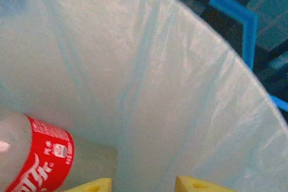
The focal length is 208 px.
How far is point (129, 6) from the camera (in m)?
0.127
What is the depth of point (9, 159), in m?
0.143
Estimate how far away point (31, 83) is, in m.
0.152
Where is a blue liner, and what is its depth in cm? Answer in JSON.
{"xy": [184, 87], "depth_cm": 15.1}
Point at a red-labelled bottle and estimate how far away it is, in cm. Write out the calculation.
Location: (40, 161)
Edges: (44, 122), (44, 191)
Size in the image = 191 − 122 = 69 px
Actual size ≈ 5.6 cm
Distance from the camera = focal length × actual size ÷ size in the image = 208 × 5.6 ÷ 69 = 16.9 cm
